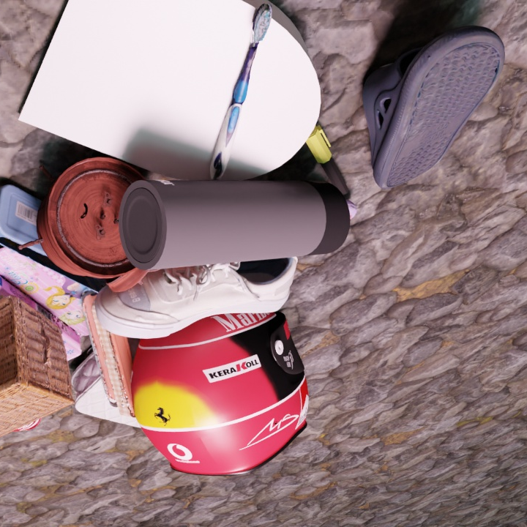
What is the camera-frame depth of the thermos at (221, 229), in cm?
68.0
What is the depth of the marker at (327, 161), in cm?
76.7
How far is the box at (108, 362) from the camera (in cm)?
87.8
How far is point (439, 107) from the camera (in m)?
0.651
